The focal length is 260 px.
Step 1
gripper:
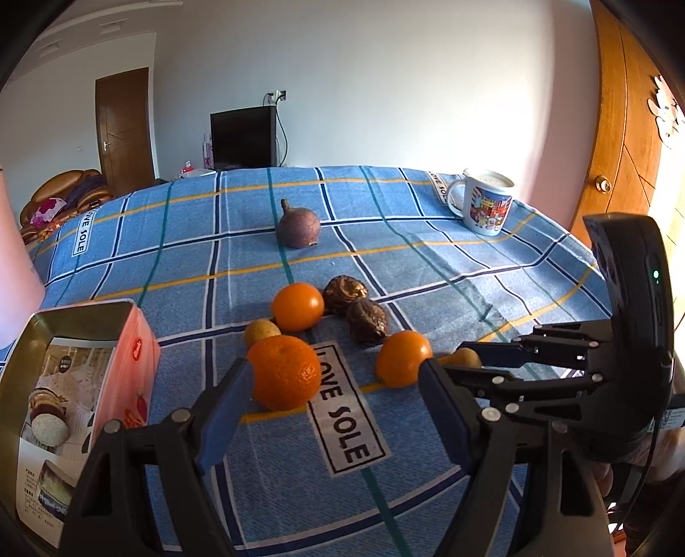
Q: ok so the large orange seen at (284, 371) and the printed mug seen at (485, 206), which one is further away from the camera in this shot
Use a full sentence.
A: Checking the large orange seen at (284, 371) against the printed mug seen at (485, 206), the farther from the camera turns out to be the printed mug.
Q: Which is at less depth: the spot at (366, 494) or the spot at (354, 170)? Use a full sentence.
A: Between the spot at (366, 494) and the spot at (354, 170), the one more in the foreground is the spot at (366, 494).
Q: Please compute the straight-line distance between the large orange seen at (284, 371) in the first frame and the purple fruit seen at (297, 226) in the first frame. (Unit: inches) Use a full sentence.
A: As the crow flies, the large orange seen at (284, 371) in the first frame to the purple fruit seen at (297, 226) in the first frame is 7.1 inches.
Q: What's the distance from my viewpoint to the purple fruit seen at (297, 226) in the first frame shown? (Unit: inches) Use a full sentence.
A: The estimated depth of the purple fruit seen at (297, 226) in the first frame shown from the camera is 10.8 inches.
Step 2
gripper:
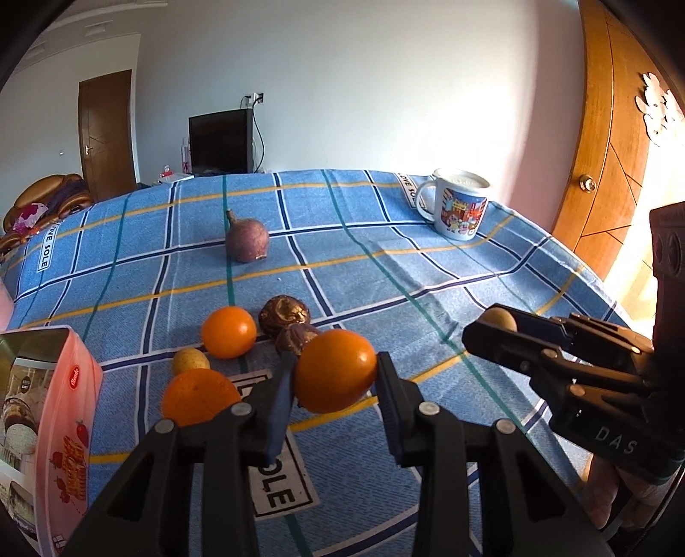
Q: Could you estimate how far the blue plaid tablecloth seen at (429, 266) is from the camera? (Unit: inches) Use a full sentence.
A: From the look of it, the blue plaid tablecloth seen at (429, 266) is 11.6 inches from the camera.
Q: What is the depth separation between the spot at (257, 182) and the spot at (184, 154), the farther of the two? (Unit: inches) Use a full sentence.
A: How much farther the spot at (184, 154) is than the spot at (257, 182) from the camera: 57.0 inches.
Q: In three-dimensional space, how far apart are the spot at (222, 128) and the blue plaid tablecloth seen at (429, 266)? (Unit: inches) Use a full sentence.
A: The estimated distance from the blue plaid tablecloth seen at (429, 266) to the spot at (222, 128) is 65.4 inches.
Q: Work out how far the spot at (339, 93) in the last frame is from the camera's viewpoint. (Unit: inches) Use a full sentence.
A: The depth of the spot at (339, 93) in the last frame is 40.1 inches.
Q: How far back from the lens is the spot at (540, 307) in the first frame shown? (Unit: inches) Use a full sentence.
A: Relative to the camera, the spot at (540, 307) in the first frame shown sits at a depth of 9.5 inches.
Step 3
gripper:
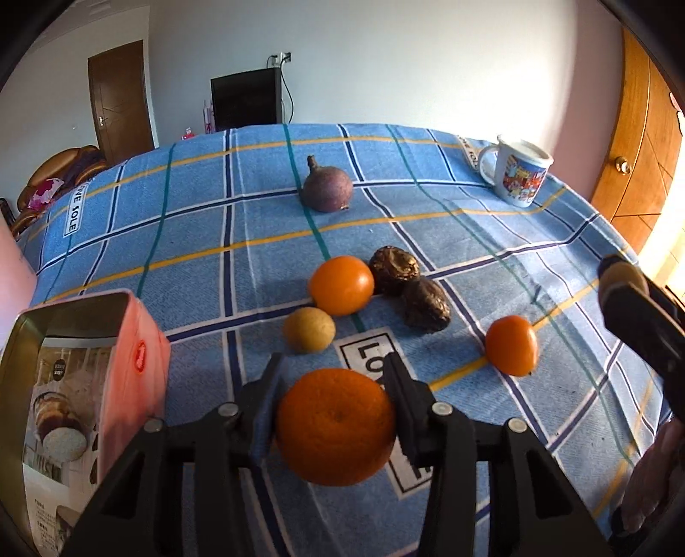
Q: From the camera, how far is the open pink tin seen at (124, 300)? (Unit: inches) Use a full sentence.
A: The open pink tin seen at (124, 300) appears at a camera distance of 4.3 inches.
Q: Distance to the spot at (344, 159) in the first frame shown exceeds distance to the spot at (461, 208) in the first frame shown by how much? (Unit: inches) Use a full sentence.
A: From the viewpoint, the spot at (344, 159) in the first frame shown is farther than the spot at (461, 208) in the first frame shown by approximately 35.1 inches.
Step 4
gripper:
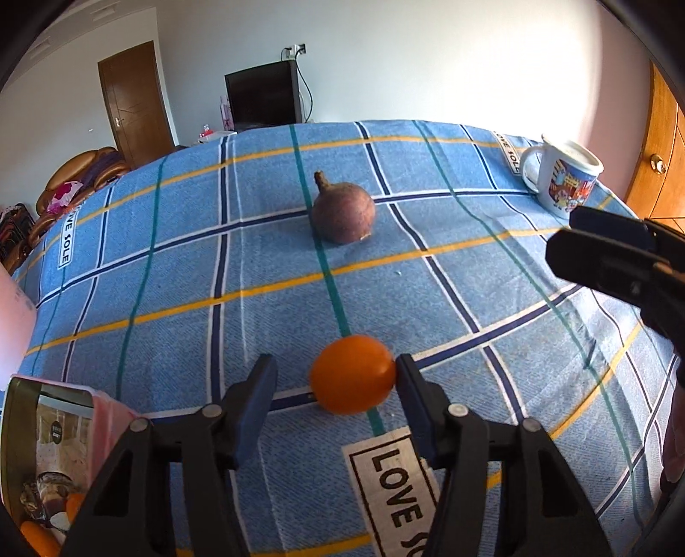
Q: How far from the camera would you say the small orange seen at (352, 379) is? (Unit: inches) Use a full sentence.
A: From the viewpoint of this photo, the small orange seen at (352, 379) is 4.0 inches away.
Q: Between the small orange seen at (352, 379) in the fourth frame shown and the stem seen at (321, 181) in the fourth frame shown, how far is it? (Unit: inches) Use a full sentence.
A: The real-world distance between the stem seen at (321, 181) in the fourth frame shown and the small orange seen at (352, 379) in the fourth frame shown is approximately 5.3 inches.
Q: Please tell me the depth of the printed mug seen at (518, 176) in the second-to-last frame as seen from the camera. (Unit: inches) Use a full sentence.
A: The camera is separated from the printed mug seen at (518, 176) in the second-to-last frame by 11.4 inches.
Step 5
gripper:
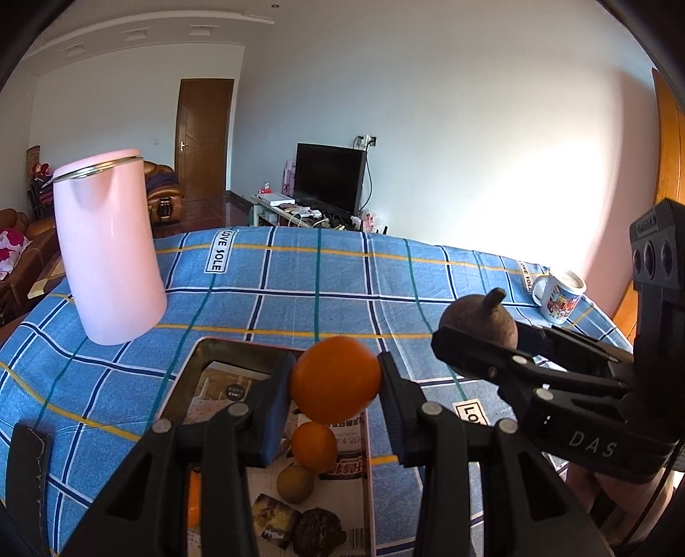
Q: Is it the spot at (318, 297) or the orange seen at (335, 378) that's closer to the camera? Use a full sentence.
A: Of the orange seen at (335, 378) and the spot at (318, 297), the one nearer the lens is the orange seen at (335, 378).
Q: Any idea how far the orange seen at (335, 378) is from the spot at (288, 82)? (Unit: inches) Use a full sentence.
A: The orange seen at (335, 378) and the spot at (288, 82) are 118.8 inches apart.
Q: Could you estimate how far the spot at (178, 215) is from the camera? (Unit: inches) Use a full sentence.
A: The spot at (178, 215) sits 104.5 inches from the camera.
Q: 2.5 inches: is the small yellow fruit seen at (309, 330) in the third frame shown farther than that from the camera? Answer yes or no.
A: yes
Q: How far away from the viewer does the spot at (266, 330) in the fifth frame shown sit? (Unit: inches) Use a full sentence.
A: The camera is separated from the spot at (266, 330) in the fifth frame shown by 11.8 inches.
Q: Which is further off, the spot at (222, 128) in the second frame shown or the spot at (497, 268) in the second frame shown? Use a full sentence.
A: Of the two, the spot at (222, 128) in the second frame shown and the spot at (497, 268) in the second frame shown, the farther is the spot at (222, 128) in the second frame shown.
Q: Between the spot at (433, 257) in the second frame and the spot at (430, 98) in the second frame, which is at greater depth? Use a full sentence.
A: In terms of distance to the camera, between the spot at (433, 257) in the second frame and the spot at (430, 98) in the second frame the larger belongs to the spot at (430, 98) in the second frame.
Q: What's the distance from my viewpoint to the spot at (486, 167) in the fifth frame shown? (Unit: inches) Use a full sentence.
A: In camera coordinates, the spot at (486, 167) in the fifth frame shown has a depth of 40.8 inches.
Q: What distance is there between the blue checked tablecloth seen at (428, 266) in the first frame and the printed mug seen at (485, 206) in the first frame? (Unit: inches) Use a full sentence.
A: Between the blue checked tablecloth seen at (428, 266) in the first frame and the printed mug seen at (485, 206) in the first frame, the distance is 7.3 inches.
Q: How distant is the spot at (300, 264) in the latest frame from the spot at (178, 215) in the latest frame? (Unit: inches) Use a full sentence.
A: From the spot at (178, 215) in the latest frame to the spot at (300, 264) in the latest frame it is 120.2 inches.
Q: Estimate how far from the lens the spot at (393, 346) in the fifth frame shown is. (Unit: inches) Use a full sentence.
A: The z-distance from the camera to the spot at (393, 346) in the fifth frame shown is 11.9 inches.
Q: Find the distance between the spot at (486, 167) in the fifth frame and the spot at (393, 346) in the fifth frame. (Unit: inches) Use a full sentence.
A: The real-world distance between the spot at (486, 167) in the fifth frame and the spot at (393, 346) in the fifth frame is approximately 48.0 inches.
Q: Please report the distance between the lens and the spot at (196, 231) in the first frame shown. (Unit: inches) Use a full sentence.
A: The distance from the camera to the spot at (196, 231) in the first frame shown is 11.6 inches.
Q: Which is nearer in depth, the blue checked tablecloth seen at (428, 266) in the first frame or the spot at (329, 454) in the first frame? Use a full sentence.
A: Of the blue checked tablecloth seen at (428, 266) in the first frame and the spot at (329, 454) in the first frame, the one in front from the camera's view is the spot at (329, 454) in the first frame.
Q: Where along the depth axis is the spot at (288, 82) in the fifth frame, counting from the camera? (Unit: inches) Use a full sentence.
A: The camera sees the spot at (288, 82) in the fifth frame at a depth of 81.1 inches.
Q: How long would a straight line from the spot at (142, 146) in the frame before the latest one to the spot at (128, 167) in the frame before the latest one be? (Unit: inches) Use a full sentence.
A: The distance separating the spot at (142, 146) in the frame before the latest one and the spot at (128, 167) in the frame before the latest one is roughly 41.6 inches.
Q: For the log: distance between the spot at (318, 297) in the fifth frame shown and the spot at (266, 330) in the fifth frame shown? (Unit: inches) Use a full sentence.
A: The spot at (266, 330) in the fifth frame shown lies at a distance from the spot at (318, 297) in the fifth frame shown of about 3.7 inches.
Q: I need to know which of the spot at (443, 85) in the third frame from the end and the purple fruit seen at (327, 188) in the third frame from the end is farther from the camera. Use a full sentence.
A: As for the spot at (443, 85) in the third frame from the end and the purple fruit seen at (327, 188) in the third frame from the end, the farther away is the spot at (443, 85) in the third frame from the end.
